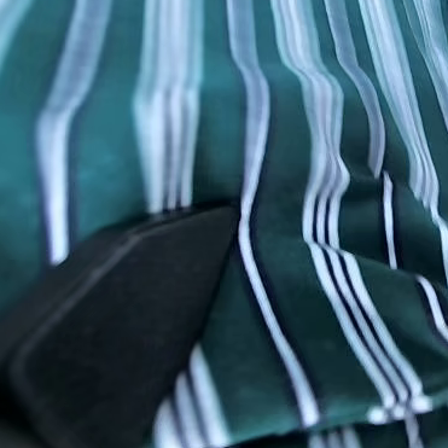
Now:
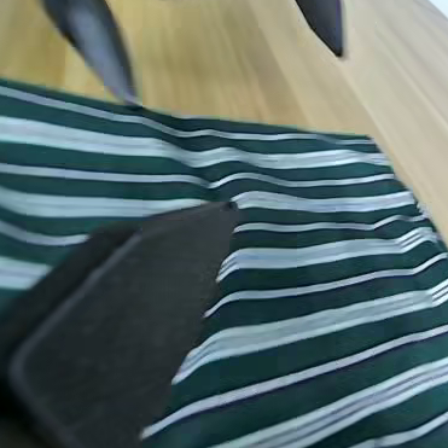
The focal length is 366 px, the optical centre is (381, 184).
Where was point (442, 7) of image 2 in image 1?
out of view
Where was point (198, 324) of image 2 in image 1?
on the gripper
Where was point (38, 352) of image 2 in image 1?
on the gripper
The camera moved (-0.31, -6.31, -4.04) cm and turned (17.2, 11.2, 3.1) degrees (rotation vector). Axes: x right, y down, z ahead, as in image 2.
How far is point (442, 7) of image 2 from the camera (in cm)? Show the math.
Match in image 1: out of view, so can't triangulate
Estimated depth ≈ 74.9 cm
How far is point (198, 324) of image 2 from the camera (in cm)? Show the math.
Match in image 1: it moves with the camera, so can't triangulate
Estimated depth ≈ 7.8 cm
